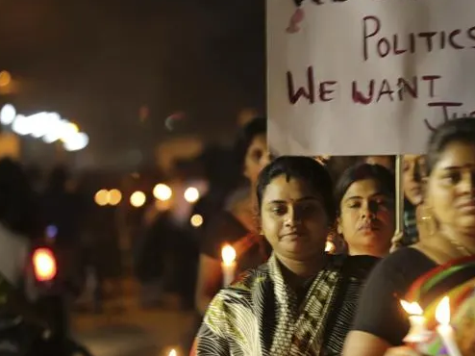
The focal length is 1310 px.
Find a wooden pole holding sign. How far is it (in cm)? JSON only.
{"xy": [399, 194], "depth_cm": 291.0}
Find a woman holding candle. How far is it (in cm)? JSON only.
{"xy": [236, 218], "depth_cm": 327.7}
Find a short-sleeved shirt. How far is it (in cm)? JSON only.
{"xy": [390, 294], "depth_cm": 264.2}
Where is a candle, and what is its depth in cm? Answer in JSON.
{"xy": [449, 338], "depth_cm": 230.2}
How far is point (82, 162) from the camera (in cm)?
371.7
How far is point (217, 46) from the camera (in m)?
3.56
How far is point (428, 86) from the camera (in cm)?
284.0
